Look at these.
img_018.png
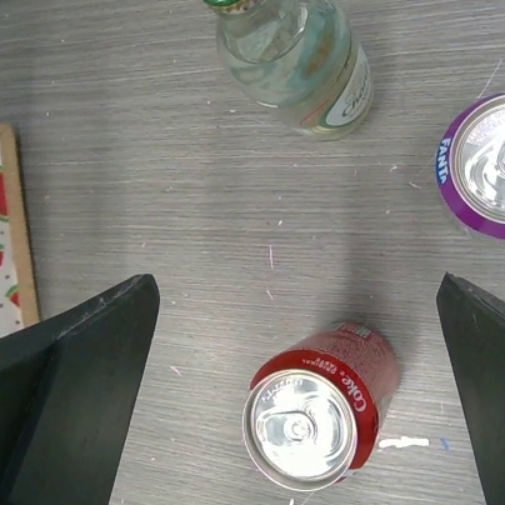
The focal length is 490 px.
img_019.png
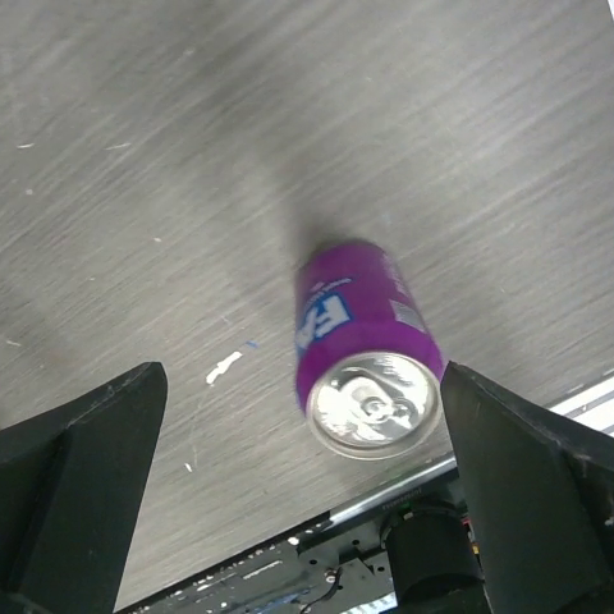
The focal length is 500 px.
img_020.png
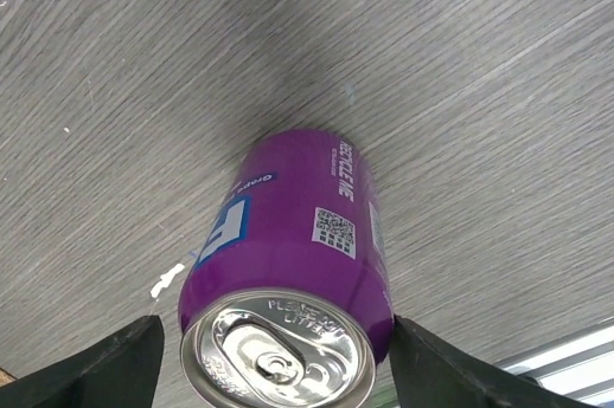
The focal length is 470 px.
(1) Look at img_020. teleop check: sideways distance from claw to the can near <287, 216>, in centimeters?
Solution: right by 0.4 cm
